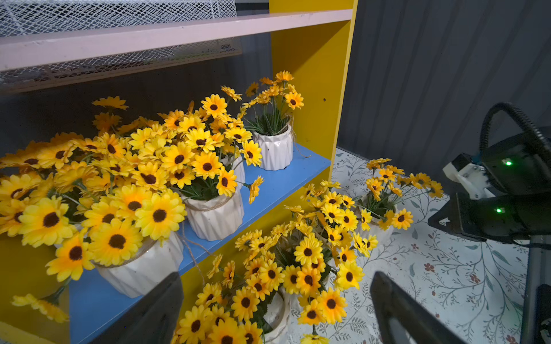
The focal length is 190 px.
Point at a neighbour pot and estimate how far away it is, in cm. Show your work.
Pixel: (215, 216)
Endpoints: (189, 221), (243, 213)
Apparent size = √((243 - 189)² + (221 - 213)²) = 55 px
Real size ≈ 8.3 cm
Distance from the camera = focal length · real size / apparent size = 190 · 8.3 / 55 = 28.7 cm
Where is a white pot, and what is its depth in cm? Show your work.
Pixel: (276, 146)
Endpoints: (273, 136), (280, 169)
Apparent size = √((280 - 273)² + (169 - 136)²) = 34 px
Real size ≈ 7.4 cm
Distance from the camera = focal length · real size / apparent size = 190 · 7.4 / 34 = 41.4 cm
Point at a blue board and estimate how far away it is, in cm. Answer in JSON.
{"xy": [98, 304], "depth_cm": 24.8}
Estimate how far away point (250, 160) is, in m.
0.249
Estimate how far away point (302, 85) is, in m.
0.433
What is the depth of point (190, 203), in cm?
26.5
